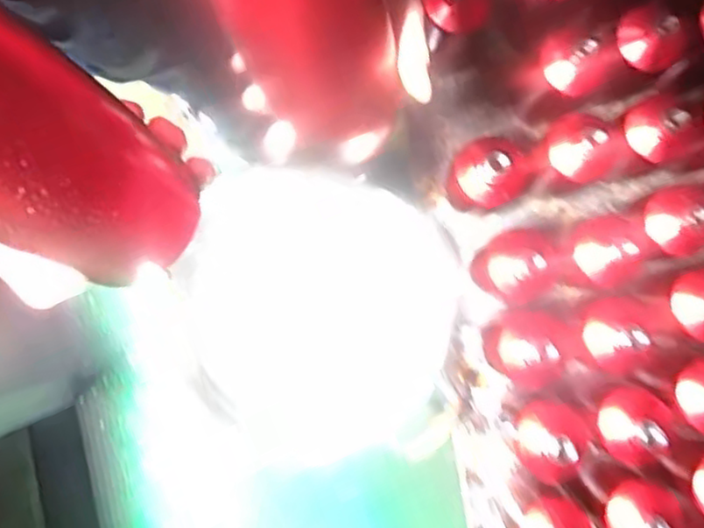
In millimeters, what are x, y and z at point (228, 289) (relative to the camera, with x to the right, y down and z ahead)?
(-161, 30, 938)

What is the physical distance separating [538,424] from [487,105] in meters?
0.426

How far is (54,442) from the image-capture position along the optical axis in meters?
0.976

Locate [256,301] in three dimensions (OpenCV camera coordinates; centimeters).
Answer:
(-12.4, 4.7, 93.8)

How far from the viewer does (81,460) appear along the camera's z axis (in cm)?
98.2

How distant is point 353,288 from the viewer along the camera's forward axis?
36.66 inches

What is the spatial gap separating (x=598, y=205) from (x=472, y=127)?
0.648 feet

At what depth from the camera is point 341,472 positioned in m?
0.961

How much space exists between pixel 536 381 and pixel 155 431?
520 mm

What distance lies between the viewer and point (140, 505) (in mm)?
977

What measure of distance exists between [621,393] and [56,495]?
73.8cm

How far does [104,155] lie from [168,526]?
2.527 feet

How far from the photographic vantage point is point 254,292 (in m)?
0.939

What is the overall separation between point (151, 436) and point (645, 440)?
627 millimetres

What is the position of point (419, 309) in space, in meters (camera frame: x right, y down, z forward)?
(0.091, 0.056, 0.905)

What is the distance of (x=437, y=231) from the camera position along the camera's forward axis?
0.916 m

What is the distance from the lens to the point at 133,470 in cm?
97.7

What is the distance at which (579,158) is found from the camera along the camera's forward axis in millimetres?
726
